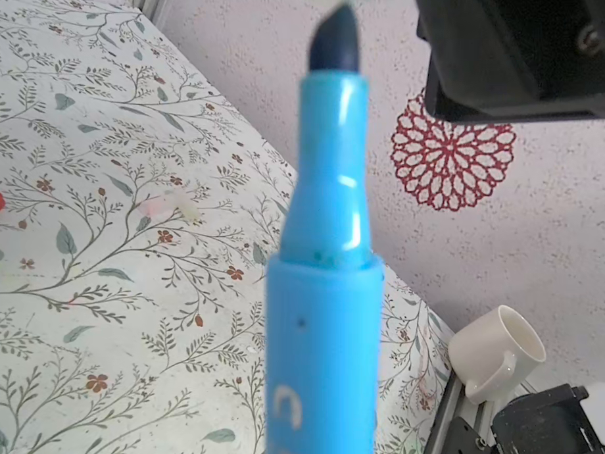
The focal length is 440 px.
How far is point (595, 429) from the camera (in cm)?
33.3
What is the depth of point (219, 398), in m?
0.351
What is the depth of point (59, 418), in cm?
27.7
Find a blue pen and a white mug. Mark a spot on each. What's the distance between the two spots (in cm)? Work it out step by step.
Blue pen: at (322, 370), depth ~ 5.3 cm
White mug: at (496, 349), depth ~ 52.8 cm
Gap in the image plane ~ 22.5 cm
Depth gap = 52.8 - 5.3 = 47.5 cm
Straight-line distance = sqrt(gap in the image plane**2 + depth gap**2) = sqrt(22.5**2 + 47.5**2) = 52.6 cm
